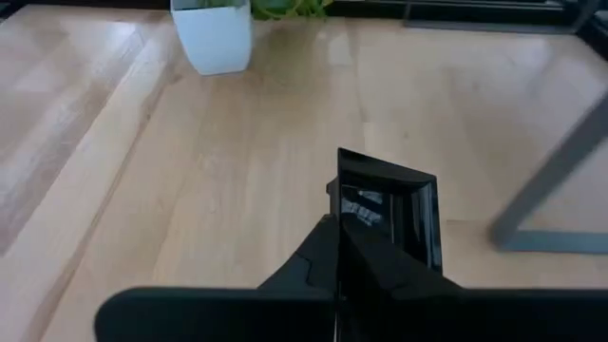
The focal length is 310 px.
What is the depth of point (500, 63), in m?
0.32
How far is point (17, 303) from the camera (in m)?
0.16
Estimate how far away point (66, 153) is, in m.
0.22
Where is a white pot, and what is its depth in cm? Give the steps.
Pixel: (214, 28)
Opposite edges: (180, 37), (252, 37)
Size in the image = 252 - 180 = 72 px
Physical size: about 6.2 cm
Distance from the camera = focal length * physical size / size in the image = 310 * 6.2 / 72 = 26.7 cm
